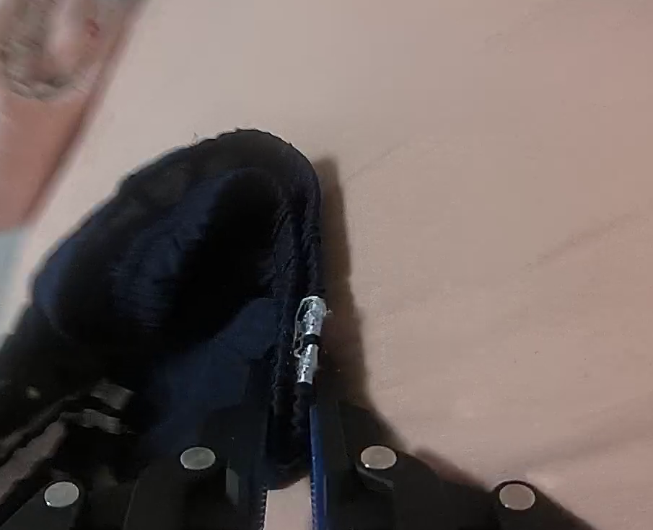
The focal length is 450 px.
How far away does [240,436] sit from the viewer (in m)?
0.08

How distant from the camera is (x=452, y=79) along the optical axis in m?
0.12

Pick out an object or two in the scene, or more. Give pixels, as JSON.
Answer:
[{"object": "shorts", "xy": [192, 259]}]

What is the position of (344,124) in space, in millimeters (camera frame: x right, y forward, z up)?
(7, 154, 50)

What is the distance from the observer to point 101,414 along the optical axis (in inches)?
6.31

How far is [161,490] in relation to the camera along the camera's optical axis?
6.5cm

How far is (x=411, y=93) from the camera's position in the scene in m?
0.14

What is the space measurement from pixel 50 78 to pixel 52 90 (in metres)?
0.03

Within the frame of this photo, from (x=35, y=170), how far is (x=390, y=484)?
3.860ft

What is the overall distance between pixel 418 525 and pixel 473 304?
5.2 centimetres

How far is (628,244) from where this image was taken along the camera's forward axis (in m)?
0.07

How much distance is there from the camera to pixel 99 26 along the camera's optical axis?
0.89 metres

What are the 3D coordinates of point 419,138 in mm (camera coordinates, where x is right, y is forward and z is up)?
(27, 127, 37)

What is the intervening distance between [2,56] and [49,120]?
0.652 ft

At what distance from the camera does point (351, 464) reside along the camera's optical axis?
0.250 feet
